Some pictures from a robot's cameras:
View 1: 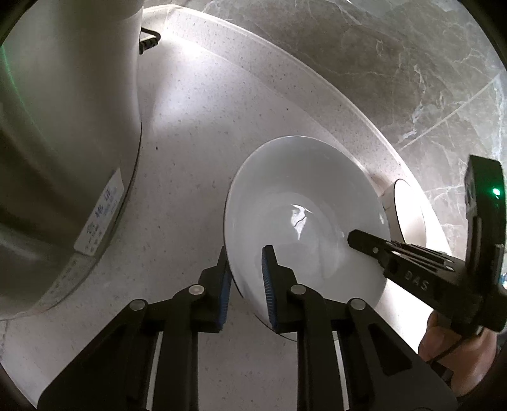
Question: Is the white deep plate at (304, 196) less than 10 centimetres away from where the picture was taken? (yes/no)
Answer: no

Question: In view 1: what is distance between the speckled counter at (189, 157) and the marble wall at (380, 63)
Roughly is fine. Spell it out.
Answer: twenty-nine centimetres

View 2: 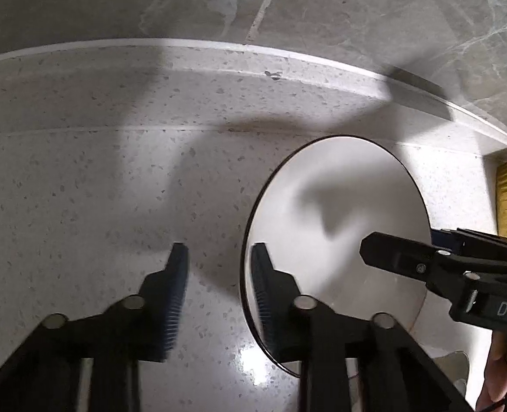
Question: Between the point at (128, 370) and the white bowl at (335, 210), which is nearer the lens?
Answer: the point at (128, 370)

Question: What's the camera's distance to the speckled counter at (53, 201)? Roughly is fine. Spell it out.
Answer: fourteen centimetres

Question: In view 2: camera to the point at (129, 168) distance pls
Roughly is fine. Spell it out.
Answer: sixteen centimetres

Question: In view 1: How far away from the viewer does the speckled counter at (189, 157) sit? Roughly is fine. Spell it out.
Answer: nineteen centimetres

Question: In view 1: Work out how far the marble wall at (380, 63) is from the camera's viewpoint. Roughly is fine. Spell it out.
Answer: seventeen centimetres

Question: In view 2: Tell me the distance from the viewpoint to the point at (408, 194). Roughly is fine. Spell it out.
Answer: sixteen centimetres

